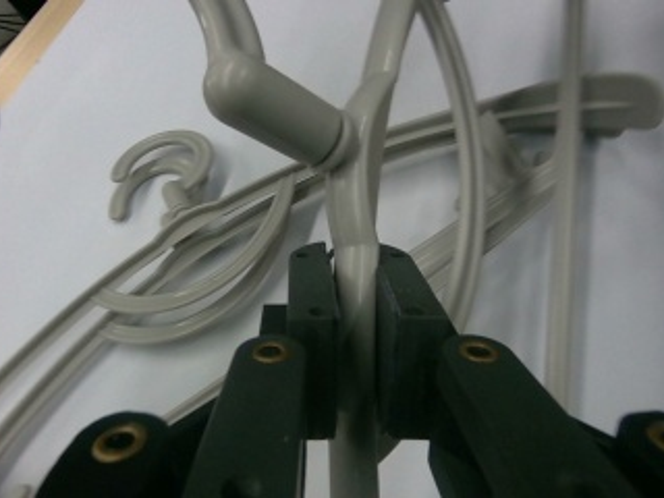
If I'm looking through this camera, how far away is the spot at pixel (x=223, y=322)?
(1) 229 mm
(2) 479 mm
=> (1) 229 mm
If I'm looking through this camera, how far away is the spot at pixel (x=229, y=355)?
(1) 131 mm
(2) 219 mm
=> (2) 219 mm
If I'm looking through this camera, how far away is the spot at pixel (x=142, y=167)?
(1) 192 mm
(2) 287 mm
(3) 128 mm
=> (2) 287 mm
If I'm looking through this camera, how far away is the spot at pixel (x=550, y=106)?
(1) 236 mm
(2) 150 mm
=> (1) 236 mm
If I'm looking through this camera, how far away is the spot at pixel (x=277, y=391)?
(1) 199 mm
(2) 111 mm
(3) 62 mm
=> (3) 62 mm
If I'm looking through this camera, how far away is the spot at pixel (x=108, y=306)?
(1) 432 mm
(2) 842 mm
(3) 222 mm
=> (3) 222 mm
